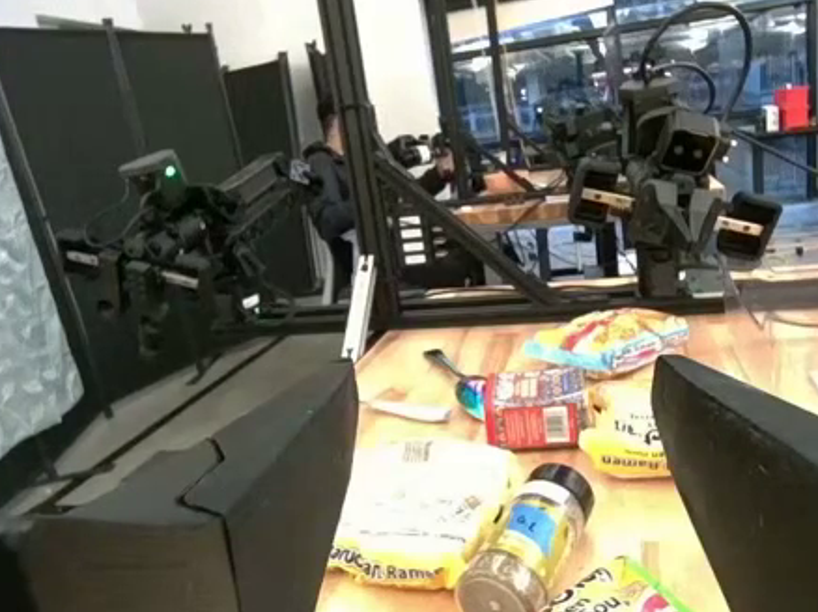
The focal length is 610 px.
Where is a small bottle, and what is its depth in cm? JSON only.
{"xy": [505, 583], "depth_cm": 29.6}
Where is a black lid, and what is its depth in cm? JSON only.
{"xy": [559, 474], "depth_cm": 36.7}
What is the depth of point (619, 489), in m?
0.416
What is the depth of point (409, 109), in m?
3.333
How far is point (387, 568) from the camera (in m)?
0.346
